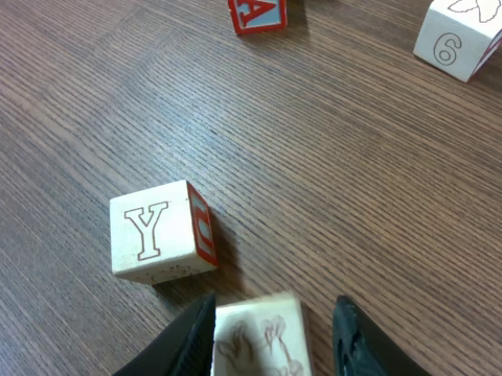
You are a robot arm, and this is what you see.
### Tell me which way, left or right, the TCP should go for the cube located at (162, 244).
That's left.

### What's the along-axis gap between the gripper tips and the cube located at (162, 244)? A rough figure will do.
3 cm.

